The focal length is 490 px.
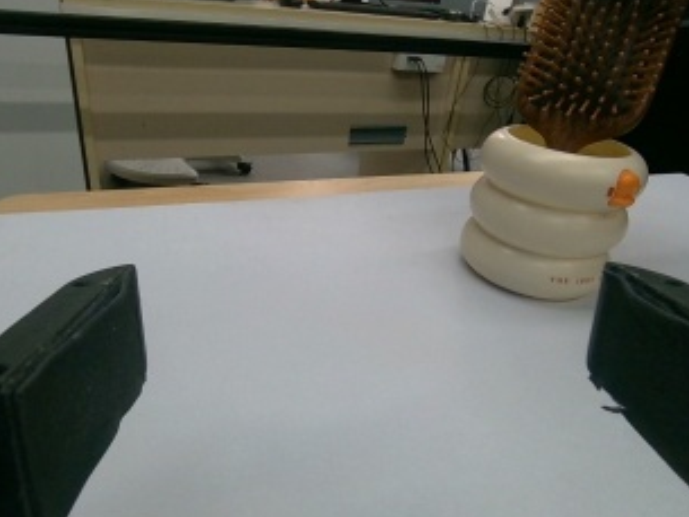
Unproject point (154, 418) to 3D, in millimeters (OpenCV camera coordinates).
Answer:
(-84, 71, 211)

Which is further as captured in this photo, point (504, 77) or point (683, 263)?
point (504, 77)

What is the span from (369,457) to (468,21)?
1.749m

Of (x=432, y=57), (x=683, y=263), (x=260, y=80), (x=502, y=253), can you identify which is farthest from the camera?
(x=432, y=57)

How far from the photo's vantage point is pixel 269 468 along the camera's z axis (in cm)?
19.7

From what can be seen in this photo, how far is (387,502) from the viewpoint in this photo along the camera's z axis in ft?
0.626

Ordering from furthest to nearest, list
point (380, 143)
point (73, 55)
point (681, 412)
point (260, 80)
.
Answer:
point (380, 143)
point (260, 80)
point (73, 55)
point (681, 412)

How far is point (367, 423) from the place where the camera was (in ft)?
0.739

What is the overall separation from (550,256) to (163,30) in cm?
93.4

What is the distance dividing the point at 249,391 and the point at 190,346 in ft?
0.153

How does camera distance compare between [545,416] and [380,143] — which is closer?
[545,416]

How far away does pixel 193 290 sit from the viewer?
302mm

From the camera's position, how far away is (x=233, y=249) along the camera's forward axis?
13.99 inches

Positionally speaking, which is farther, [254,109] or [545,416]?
[254,109]

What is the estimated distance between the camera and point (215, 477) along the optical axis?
7.49 inches

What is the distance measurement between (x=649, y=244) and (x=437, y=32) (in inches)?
47.28

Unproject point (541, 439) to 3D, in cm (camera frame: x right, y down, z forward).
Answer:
(8.9, 8.3, 23.0)

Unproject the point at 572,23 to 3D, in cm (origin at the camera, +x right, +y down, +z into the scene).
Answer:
(14.9, -15.4, 32.9)

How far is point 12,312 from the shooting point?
26.1 cm

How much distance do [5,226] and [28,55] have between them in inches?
40.60

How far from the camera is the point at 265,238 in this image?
37.8 cm

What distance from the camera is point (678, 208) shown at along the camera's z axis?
1.782 ft

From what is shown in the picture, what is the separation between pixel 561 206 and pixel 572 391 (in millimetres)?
112
